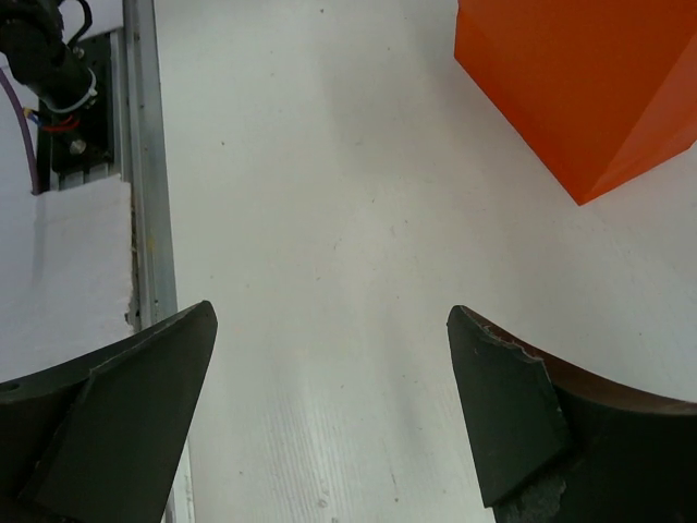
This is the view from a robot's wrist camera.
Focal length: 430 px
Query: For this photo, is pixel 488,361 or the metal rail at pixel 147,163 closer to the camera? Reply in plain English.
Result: That's pixel 488,361.
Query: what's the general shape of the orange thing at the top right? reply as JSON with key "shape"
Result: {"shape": "box-like, with flat faces and straight edges"}
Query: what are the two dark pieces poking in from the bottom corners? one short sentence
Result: They're the fingers of the gripper.
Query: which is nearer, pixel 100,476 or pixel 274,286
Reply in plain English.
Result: Pretty sure it's pixel 100,476.
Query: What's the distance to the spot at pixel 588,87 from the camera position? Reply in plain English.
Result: Looks like 28.7 centimeters.
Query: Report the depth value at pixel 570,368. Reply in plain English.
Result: About 9.1 centimeters.
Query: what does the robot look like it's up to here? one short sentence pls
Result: The gripper is open over a white surface with nothing between its fingers, so the exact task isn't clear.
